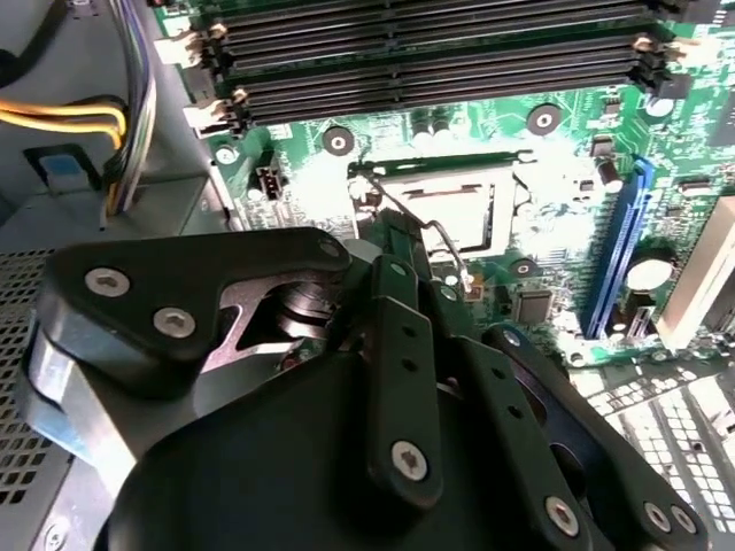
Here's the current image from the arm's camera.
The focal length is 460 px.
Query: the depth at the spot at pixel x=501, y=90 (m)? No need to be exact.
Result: The spot at pixel x=501, y=90 lies at roughly 0.15 m from the camera.
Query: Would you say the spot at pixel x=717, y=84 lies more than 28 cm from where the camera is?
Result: no
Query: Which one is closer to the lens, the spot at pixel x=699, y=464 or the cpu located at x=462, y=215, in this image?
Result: Checking the spot at pixel x=699, y=464 against the cpu located at x=462, y=215, the one with less depth is the cpu located at x=462, y=215.
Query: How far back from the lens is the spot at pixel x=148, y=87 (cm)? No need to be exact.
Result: In camera coordinates, the spot at pixel x=148, y=87 has a depth of 15 cm.
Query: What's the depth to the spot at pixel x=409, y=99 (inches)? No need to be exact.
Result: Along the camera's viewing axis, the spot at pixel x=409, y=99 is 6 in out.
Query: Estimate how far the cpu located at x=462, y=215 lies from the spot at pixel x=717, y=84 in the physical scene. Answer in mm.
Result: The direct distance between the spot at pixel x=717, y=84 and the cpu located at x=462, y=215 works out to 95 mm.
